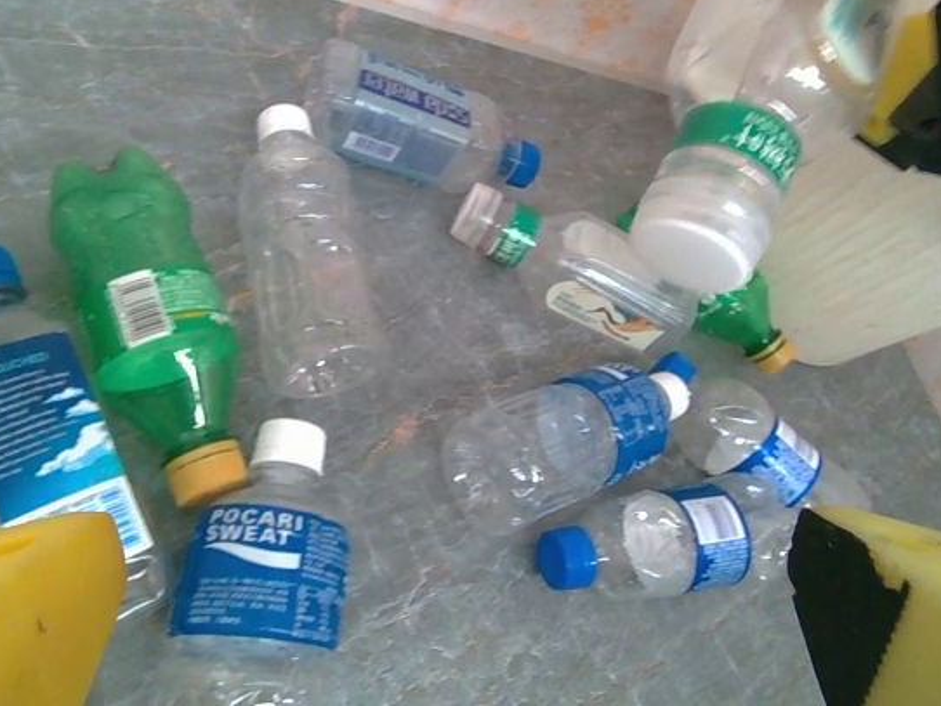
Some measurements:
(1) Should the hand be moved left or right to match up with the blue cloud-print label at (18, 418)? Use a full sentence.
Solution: To line up with the blue cloud-print label at (18, 418), the gripper must shift left.
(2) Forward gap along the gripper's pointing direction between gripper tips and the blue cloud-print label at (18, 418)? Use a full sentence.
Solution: The forward distance from the fingertips along the tool axis to the blue cloud-print label at (18, 418) is 12.5 cm.
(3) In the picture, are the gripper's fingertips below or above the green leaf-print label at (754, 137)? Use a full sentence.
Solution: In the picture, the gripper's fingertips are below the green leaf-print label at (754, 137).
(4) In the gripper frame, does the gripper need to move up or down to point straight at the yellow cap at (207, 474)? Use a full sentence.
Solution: To aim directly at the yellow cap at (207, 474), the end effector must shift, in its own frame, down.
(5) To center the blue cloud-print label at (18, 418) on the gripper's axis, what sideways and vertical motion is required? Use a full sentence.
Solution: To line the gripper up with the blue cloud-print label at (18, 418) in its own frame, it should move 15.4 cm to the left and 7.3 cm down.
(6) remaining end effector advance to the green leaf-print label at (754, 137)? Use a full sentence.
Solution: The along-axis distance from the fingertips to the green leaf-print label at (754, 137) works out to 13.8 cm.
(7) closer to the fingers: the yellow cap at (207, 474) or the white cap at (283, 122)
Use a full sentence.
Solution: Looking at the yellow cap at (207, 474) and the white cap at (283, 122), the one closer to the robot's fingers is the yellow cap.
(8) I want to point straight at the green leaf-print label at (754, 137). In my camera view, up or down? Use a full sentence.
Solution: From the wrist cam's viewpoint, getting the tool on the green leaf-print label at (754, 137) means going up.
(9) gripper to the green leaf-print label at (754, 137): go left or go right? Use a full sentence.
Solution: The green leaf-print label at (754, 137) lies to the gripper's right.
